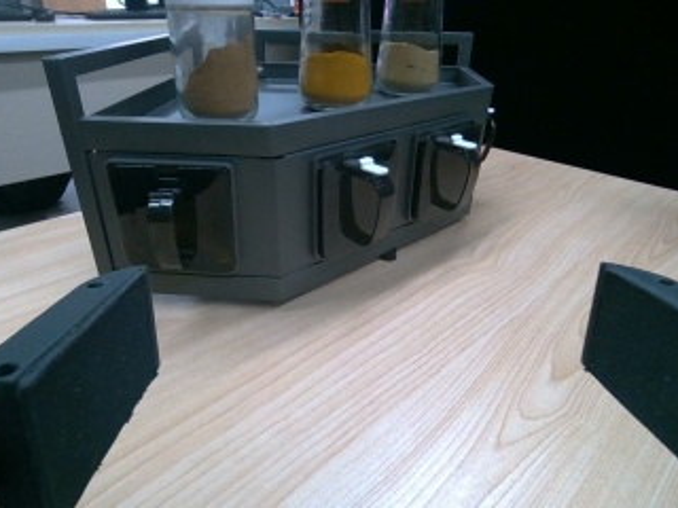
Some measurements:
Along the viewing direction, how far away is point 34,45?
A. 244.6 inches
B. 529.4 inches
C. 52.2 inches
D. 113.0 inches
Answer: C
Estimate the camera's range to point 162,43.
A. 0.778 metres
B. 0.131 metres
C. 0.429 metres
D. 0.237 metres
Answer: C
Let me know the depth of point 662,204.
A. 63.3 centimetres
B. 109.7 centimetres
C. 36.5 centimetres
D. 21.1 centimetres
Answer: A
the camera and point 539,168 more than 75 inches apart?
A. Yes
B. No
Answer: B
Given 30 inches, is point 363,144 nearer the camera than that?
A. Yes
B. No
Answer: A
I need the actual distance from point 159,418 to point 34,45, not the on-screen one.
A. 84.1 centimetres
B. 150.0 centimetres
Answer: B
